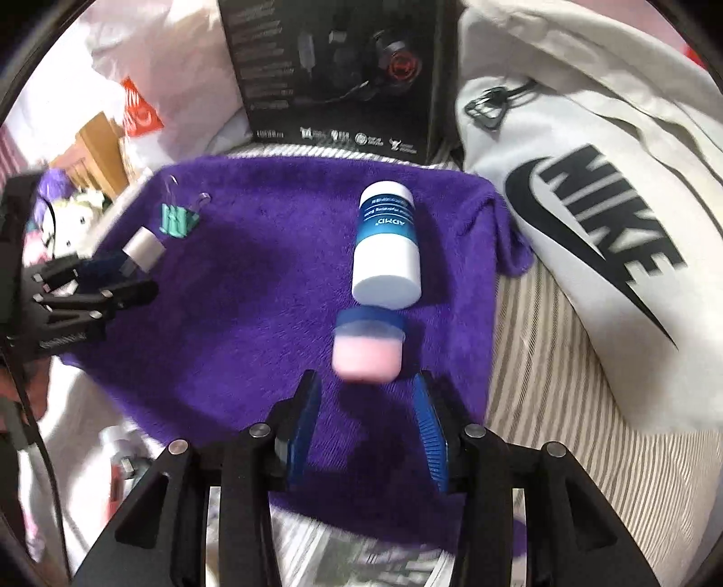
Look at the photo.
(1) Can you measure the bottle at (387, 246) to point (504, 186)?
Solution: It's about 10.2 centimeters.
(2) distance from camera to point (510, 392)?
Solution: Maybe 13.8 centimeters.
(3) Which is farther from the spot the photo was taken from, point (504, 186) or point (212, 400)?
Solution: Point (504, 186), I'd say.
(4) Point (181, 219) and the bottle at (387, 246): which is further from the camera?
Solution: I'd go with point (181, 219).
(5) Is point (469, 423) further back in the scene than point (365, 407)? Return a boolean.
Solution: False
